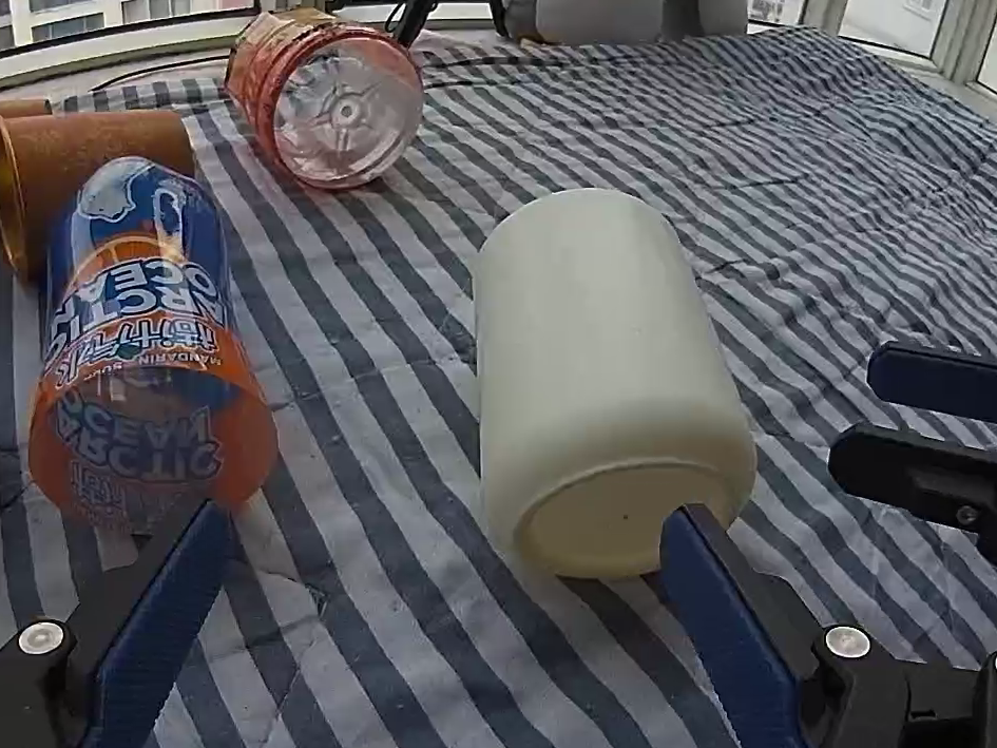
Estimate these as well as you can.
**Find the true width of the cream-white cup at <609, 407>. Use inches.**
It's about 2.5 inches across.

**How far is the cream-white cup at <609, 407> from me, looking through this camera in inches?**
The depth is 5.4 inches.

